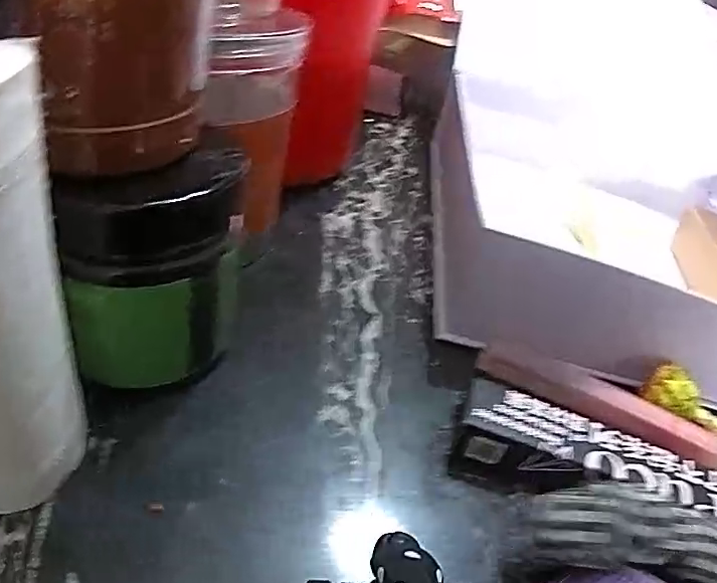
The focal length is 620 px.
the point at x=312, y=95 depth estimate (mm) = 313
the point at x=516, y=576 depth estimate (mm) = 180
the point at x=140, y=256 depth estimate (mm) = 178
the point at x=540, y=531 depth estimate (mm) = 169
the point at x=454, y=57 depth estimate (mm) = 439
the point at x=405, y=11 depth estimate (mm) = 427
